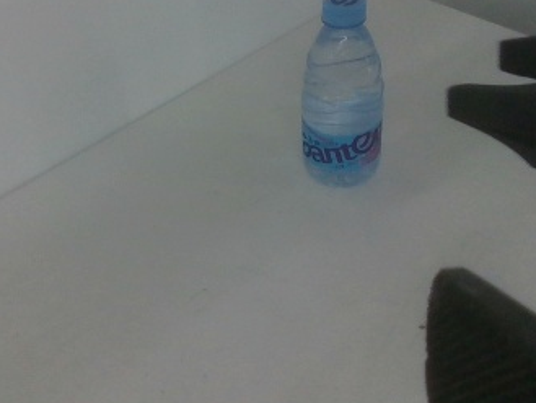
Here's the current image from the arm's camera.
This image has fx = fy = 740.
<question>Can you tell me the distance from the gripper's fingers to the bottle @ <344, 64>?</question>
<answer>~447 mm</answer>
